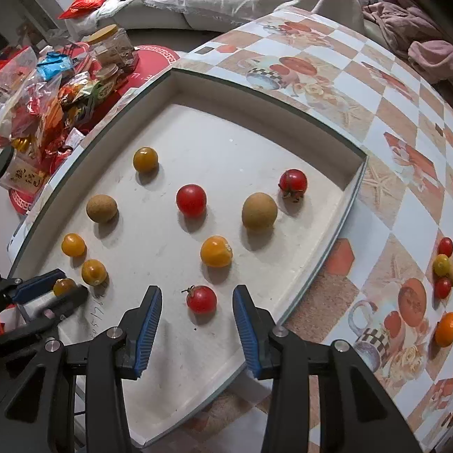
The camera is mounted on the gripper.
Do you see a red tomato anywhere? Write 1 for yes and 0 for no.
Answer:
1
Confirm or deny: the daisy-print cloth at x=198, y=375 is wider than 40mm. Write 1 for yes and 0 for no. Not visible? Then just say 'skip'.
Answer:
skip
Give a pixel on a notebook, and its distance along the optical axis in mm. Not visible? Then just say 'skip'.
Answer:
skip
